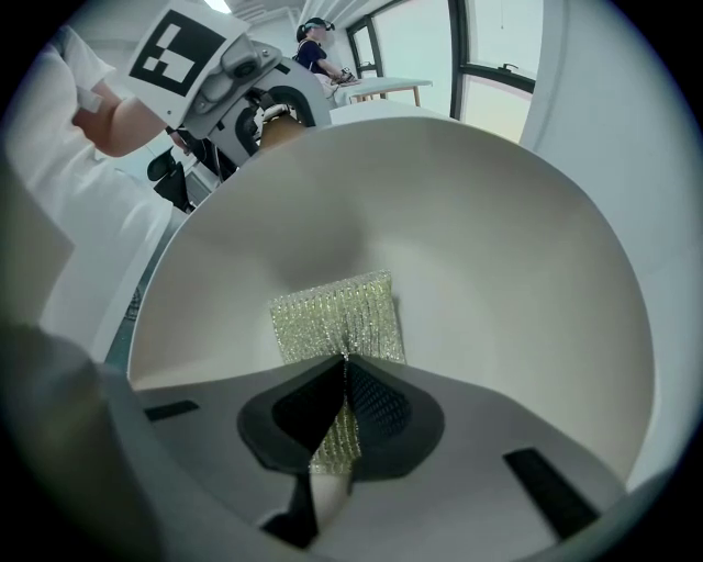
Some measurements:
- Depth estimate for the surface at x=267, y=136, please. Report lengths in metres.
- Approx. 0.130 m.
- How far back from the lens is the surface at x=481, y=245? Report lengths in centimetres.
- Approx. 11.2 cm.
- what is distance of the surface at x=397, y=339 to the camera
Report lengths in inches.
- Approx. 4.8 in.
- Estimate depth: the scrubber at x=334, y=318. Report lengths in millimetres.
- Approx. 125 mm.
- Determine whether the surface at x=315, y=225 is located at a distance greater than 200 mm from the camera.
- No.
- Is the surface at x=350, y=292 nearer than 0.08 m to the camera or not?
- No.
